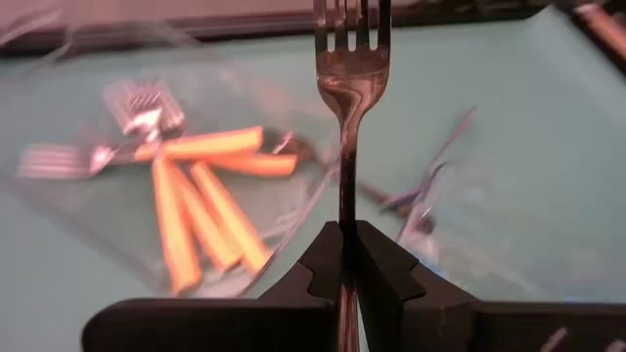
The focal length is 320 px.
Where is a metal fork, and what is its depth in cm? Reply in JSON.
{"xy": [353, 69], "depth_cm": 9.9}
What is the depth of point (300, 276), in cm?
6.7
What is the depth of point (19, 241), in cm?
24.6
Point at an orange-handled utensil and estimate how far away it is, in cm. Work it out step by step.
Pixel: (236, 221)
Edges: (198, 162), (262, 267)
Size in pixels = sqrt((262 - 198)^2 + (267 - 162)^2) = 123 px
Actual size: about 10.8 cm
Depth = focal length * actual size / size in pixels = 320 * 10.8 / 123 = 28.1 cm
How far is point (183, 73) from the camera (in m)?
0.357
